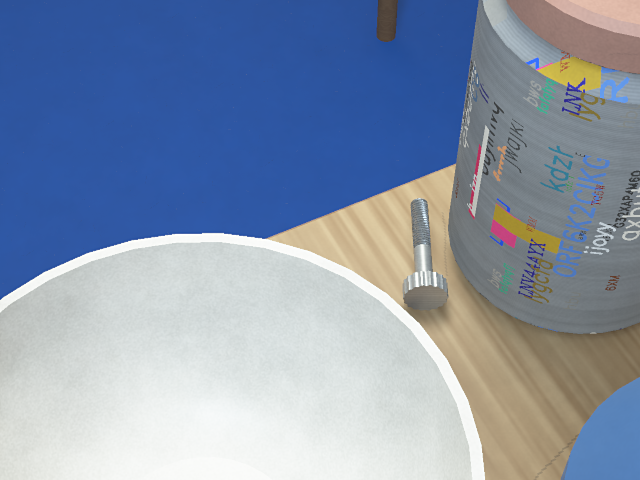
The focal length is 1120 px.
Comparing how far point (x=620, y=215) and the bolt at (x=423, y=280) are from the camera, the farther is the bolt at (x=423, y=280).
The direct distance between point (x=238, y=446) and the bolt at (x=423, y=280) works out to 0.08m.
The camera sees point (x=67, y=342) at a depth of 0.31m.
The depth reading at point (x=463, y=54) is 1.60m.
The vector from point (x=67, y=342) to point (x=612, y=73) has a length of 0.16m.
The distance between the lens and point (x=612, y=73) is 0.27m.
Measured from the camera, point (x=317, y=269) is 0.31m away.
